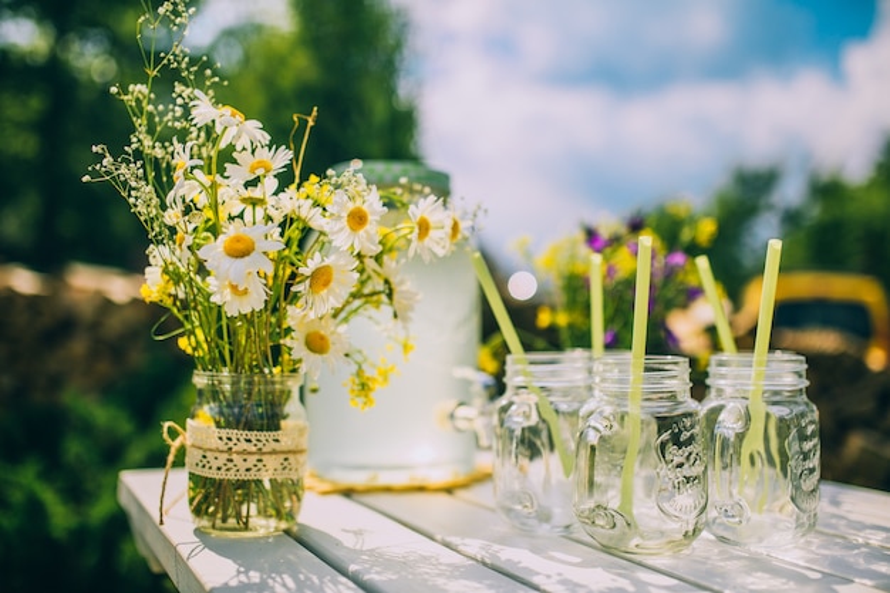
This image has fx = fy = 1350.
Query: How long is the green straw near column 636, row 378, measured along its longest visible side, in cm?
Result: approximately 19.0 centimetres
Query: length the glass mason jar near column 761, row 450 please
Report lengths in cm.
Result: approximately 13.3 centimetres
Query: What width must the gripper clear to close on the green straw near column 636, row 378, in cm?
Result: approximately 0.8 centimetres
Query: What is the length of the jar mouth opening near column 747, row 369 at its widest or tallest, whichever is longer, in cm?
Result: approximately 6.8 centimetres
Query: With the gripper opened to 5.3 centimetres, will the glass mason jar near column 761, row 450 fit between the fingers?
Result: no
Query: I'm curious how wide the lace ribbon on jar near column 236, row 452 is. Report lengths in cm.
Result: approximately 3.4 centimetres
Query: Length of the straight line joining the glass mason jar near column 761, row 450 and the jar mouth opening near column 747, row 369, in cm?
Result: approximately 5.7 centimetres
